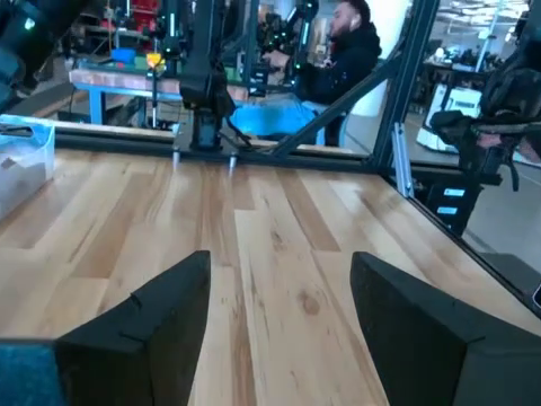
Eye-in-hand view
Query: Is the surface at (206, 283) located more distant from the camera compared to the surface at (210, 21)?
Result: No
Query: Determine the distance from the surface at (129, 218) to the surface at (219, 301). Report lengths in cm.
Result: Approximately 19.0 centimeters
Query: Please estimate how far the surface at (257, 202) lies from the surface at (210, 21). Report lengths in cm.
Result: Approximately 29.4 centimeters
